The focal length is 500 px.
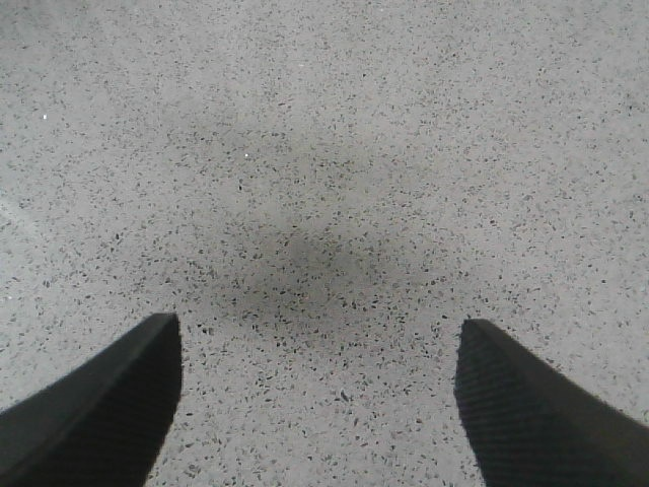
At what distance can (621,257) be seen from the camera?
299mm

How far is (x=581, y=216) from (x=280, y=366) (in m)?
0.204

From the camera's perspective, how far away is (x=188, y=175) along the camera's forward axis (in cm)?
32.4

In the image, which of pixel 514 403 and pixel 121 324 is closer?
pixel 514 403

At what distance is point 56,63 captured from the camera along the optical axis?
363mm

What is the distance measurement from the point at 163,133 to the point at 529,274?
25.0 cm

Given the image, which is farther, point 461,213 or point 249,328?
point 461,213

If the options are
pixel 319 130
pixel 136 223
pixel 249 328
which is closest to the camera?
pixel 249 328

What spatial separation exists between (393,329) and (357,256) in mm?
48

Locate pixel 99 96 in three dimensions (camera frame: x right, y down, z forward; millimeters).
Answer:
(-154, -94, 350)

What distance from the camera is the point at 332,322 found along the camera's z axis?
284mm

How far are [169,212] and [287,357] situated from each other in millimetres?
117

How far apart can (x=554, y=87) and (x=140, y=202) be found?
0.952 feet

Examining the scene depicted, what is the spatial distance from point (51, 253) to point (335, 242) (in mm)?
171

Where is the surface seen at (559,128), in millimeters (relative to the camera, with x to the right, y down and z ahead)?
(159, -69, 337)

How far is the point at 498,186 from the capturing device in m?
0.319

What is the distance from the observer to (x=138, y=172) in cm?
32.5

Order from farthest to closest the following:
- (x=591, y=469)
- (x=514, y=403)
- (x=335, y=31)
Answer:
(x=335, y=31), (x=514, y=403), (x=591, y=469)

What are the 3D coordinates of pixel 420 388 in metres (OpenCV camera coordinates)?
(0.053, 0.084, 0.269)

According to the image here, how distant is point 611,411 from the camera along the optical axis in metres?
0.078

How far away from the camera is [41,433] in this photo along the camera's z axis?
0.067m

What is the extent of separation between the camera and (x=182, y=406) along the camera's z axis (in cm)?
26.6
